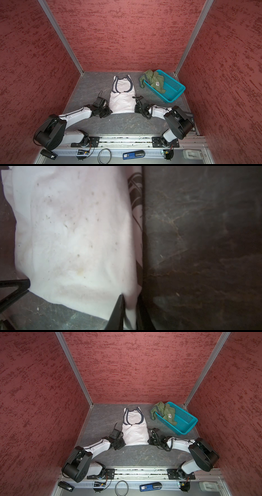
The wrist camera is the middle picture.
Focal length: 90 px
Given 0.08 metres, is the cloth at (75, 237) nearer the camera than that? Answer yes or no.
No.
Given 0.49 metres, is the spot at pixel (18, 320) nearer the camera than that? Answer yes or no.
Yes.
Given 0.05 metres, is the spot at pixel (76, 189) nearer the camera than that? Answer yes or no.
No.
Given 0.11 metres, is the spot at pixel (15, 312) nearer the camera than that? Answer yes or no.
No.
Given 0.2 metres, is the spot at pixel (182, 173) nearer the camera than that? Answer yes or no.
Yes.
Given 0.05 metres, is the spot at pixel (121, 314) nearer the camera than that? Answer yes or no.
No.
